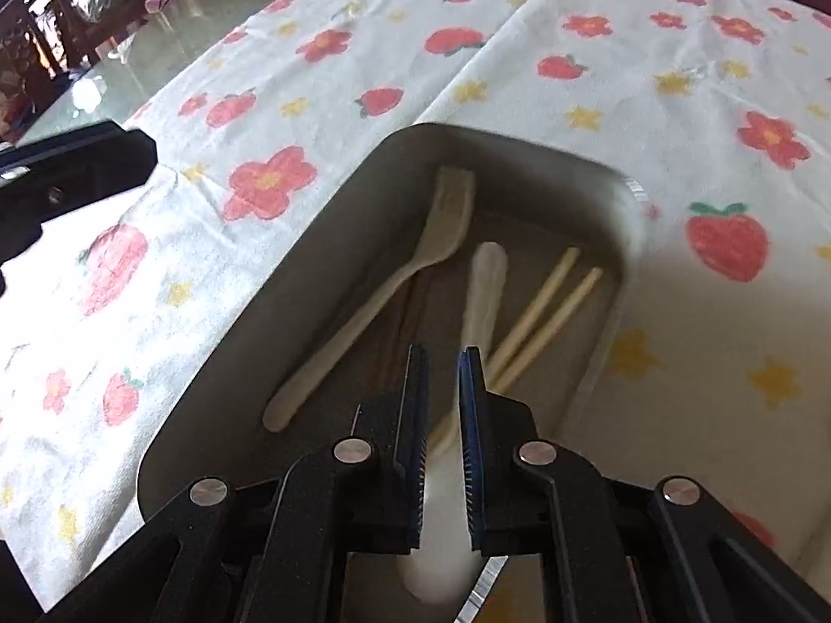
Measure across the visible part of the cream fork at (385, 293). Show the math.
Real span: about 13.0 cm
Edge pixels: (309, 398), (474, 174)
Apparent span = sqrt((474 - 309)^2 + (398 - 174)^2) = 278 px
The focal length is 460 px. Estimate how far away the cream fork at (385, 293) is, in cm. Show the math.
Distance from the camera = focal length * real span / apparent span = 460 * 13.0 / 278 = 21.5 cm
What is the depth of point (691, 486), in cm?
6.5
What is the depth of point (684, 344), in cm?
18.3
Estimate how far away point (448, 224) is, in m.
0.221
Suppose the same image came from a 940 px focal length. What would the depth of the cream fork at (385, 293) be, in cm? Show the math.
Distance from the camera = focal length * real span / apparent span = 940 * 13.0 / 278 = 44.0 cm
